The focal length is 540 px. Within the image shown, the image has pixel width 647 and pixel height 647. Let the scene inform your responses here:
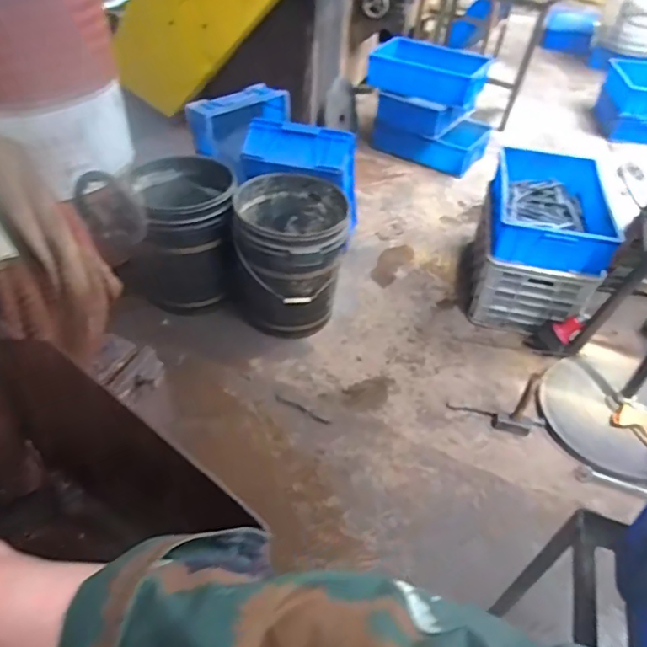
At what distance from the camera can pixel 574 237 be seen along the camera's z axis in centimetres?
166.8

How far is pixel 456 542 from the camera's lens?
4.623ft

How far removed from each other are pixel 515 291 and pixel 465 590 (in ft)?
3.20

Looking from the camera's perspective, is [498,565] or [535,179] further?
[535,179]

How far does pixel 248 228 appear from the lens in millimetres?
1615

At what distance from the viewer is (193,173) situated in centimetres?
185.0

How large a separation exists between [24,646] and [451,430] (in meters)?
1.45

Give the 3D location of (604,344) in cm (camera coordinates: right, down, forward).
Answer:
(101.8, 7.8, 195.9)

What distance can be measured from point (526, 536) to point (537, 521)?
4.9cm

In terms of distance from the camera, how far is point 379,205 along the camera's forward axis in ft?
8.39

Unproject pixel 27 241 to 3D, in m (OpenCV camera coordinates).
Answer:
(-0.305, -0.085, 0.557)

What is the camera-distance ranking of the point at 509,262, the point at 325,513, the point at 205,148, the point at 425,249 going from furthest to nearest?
1. the point at 425,249
2. the point at 205,148
3. the point at 509,262
4. the point at 325,513

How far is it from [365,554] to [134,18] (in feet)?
7.41

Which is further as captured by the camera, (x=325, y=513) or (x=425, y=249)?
(x=425, y=249)

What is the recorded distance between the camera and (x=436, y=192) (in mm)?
2739

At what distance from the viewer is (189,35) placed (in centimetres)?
231.8

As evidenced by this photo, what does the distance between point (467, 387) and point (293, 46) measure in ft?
5.50

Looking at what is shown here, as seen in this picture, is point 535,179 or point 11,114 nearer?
point 11,114

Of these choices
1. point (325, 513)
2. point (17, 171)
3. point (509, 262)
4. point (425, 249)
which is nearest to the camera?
point (17, 171)

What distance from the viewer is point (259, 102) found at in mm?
2066

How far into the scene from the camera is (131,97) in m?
2.48

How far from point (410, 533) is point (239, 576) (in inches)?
50.10

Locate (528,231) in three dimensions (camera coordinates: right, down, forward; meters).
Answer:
(0.645, -0.290, 1.699)
